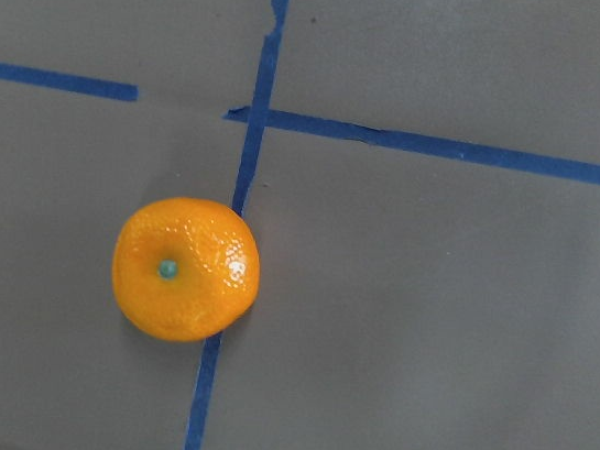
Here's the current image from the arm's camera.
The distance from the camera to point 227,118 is 11.4 inches.
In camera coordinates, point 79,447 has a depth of 11.7 inches.
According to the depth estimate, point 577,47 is 10.8 inches from the camera.
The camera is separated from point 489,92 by 10.9 inches.
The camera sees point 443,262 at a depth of 11.0 inches.
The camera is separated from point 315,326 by 11.3 inches.
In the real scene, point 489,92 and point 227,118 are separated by 5.7 inches, point to point.
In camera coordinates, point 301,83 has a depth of 11.3 inches.
